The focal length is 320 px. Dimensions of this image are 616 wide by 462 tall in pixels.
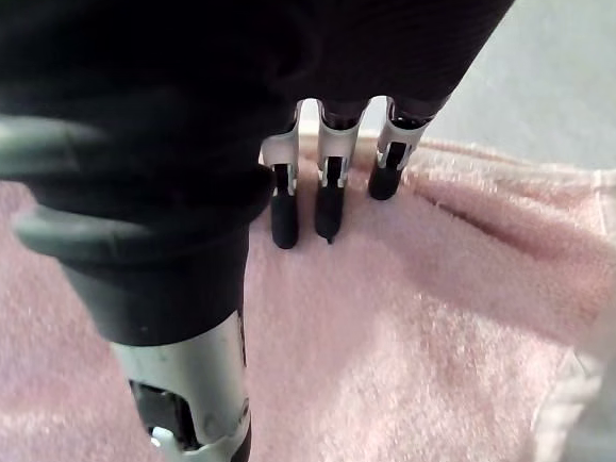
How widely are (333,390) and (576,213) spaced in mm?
160

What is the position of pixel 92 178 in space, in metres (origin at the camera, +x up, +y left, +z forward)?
(0.008, 0.032, 0.046)

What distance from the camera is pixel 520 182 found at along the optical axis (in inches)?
6.77

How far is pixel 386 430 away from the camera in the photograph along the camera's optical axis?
0.155 metres

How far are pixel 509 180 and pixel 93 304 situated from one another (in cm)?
18.8

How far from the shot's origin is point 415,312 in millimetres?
172

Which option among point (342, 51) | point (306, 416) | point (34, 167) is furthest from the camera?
point (306, 416)

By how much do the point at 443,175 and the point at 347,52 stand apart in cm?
12.2

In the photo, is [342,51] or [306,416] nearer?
[342,51]

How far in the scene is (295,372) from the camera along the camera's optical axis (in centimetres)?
16.3

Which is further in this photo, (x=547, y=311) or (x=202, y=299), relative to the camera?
(x=547, y=311)

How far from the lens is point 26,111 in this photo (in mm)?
45

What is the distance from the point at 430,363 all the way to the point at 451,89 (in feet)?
0.435

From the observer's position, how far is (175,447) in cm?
6.9

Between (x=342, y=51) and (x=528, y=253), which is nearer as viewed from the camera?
(x=342, y=51)

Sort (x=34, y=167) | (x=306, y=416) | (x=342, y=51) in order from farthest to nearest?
(x=306, y=416) → (x=342, y=51) → (x=34, y=167)

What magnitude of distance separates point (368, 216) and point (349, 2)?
0.430ft

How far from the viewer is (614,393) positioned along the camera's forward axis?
18.7 cm

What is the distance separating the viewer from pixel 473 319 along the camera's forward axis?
0.571 feet

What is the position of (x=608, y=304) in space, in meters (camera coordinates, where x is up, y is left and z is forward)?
(-0.041, -0.164, 0.178)

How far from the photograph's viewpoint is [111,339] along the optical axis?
2.42 inches

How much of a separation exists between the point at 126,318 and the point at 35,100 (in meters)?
0.038

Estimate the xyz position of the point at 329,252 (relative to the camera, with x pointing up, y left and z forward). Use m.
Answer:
(-0.012, -0.012, 0.178)
